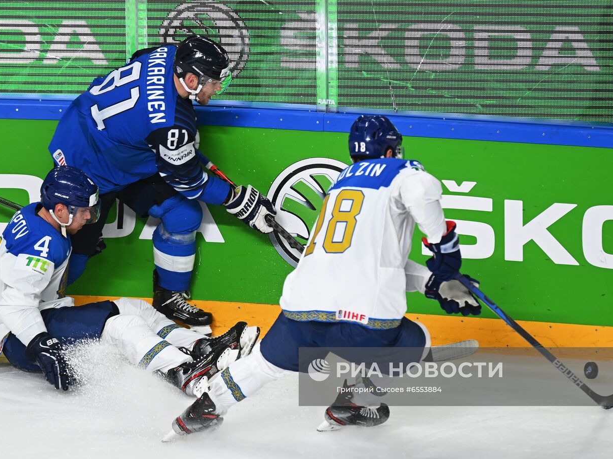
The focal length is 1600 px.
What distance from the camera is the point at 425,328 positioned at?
5365mm

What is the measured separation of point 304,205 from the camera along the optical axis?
25.5 feet

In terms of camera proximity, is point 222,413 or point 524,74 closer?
point 222,413

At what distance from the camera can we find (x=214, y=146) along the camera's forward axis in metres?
7.79

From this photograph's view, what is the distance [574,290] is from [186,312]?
1.90 metres

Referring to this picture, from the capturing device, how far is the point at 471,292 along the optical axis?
5.55m

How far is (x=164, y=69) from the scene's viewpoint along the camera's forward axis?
7005mm

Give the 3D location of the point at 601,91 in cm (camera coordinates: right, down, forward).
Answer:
(138, -65, 750)

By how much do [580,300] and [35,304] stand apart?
2.57 meters

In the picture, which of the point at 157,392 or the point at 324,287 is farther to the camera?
the point at 157,392

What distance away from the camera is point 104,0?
7831mm

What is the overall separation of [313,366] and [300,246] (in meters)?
2.31

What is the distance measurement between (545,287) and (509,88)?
0.96 meters

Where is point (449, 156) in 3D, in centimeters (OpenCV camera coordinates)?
(67, -34, 744)

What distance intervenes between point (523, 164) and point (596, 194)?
36cm

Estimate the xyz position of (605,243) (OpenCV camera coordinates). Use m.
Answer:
(1.36, 0.06, 7.28)

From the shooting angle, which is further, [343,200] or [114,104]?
[114,104]

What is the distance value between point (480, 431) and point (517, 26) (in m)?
2.33

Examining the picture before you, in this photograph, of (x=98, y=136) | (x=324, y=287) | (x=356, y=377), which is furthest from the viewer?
(x=98, y=136)

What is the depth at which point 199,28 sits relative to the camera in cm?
778

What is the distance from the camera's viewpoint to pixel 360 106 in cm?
774

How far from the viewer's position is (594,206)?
7268mm

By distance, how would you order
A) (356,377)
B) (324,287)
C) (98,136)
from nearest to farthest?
(324,287), (356,377), (98,136)
